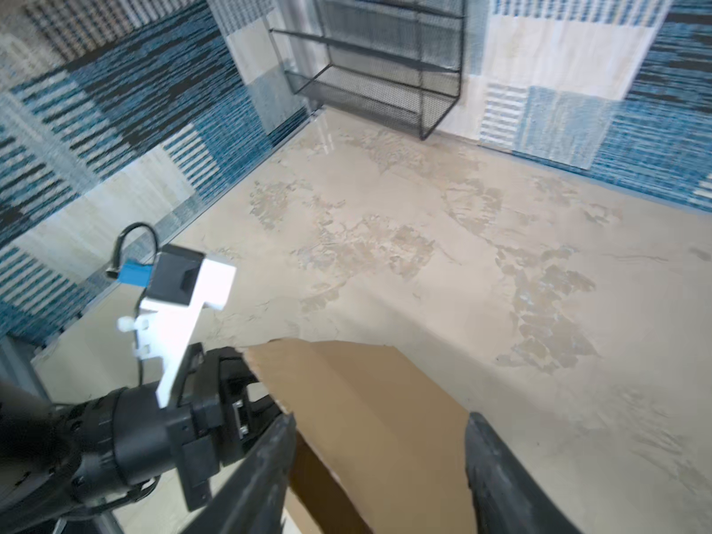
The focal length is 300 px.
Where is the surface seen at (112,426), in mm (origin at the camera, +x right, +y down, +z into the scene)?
(-148, 91, 197)

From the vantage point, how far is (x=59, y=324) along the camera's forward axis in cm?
57.8

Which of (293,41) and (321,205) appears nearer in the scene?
(321,205)

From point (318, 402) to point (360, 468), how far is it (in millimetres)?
41

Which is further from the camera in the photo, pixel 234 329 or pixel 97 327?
pixel 97 327

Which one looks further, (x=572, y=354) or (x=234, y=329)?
(x=234, y=329)

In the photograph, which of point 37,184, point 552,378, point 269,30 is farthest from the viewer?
point 269,30

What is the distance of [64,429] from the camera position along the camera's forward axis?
190 mm

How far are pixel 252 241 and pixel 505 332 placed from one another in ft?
1.386

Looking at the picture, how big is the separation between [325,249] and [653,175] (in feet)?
1.742

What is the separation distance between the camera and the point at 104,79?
0.494 m

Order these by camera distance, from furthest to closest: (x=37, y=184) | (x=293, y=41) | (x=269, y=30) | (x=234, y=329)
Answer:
(x=293, y=41)
(x=269, y=30)
(x=37, y=184)
(x=234, y=329)

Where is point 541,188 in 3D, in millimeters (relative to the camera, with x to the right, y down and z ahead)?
(309, -123, 476)

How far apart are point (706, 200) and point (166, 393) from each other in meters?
0.700

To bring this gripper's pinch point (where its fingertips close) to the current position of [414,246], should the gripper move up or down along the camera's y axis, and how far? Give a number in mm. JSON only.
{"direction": "up", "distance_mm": 80}

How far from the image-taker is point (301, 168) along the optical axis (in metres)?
0.625

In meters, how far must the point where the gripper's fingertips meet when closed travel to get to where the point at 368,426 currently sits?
0.095

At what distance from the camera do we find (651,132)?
0.403m

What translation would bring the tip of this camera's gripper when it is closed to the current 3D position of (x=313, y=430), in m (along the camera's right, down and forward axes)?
(-0.028, 0.030, 0.066)

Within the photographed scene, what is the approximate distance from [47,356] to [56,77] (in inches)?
15.00

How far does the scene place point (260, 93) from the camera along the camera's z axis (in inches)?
27.16

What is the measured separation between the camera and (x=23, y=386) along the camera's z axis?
46.6cm

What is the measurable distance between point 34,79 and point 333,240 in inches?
17.79

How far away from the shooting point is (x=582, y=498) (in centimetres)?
27.0

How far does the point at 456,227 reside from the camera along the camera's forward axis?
46.8 cm

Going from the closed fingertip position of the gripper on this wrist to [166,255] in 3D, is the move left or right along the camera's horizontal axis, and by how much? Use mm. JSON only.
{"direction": "left", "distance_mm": 121}

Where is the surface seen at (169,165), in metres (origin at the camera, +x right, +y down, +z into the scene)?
(-0.357, -0.185, 0.610)
